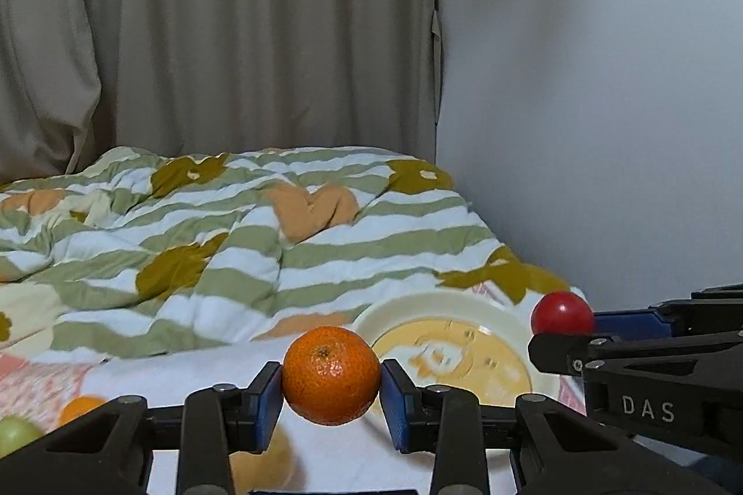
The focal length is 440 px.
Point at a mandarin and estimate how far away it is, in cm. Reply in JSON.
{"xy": [330, 375], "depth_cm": 13.5}
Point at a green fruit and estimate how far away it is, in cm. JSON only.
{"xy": [13, 436], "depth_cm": 26.4}
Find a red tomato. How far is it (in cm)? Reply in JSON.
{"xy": [562, 312], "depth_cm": 17.6}
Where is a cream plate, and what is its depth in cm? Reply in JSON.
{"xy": [502, 319], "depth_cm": 42.8}
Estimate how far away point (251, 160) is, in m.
1.228
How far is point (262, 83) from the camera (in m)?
1.304
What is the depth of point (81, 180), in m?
1.100
